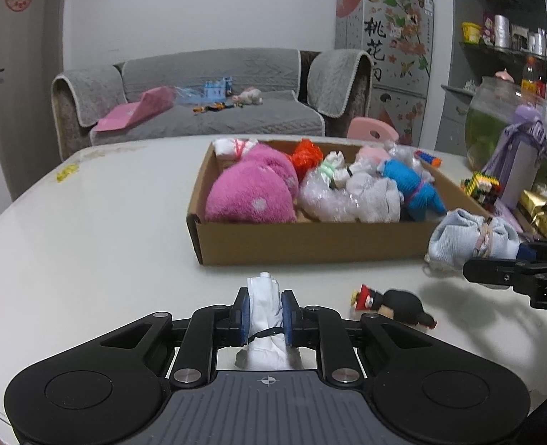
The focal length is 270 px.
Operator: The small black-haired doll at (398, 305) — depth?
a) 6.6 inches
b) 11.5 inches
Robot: a
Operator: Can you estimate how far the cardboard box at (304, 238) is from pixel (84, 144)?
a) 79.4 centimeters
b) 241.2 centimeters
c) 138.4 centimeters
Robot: c
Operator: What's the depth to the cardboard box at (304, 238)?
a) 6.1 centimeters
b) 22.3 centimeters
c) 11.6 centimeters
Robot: b
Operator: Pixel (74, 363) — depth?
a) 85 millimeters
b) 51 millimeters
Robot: b
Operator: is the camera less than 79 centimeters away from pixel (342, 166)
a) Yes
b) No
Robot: a
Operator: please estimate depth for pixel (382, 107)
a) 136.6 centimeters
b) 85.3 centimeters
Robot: a
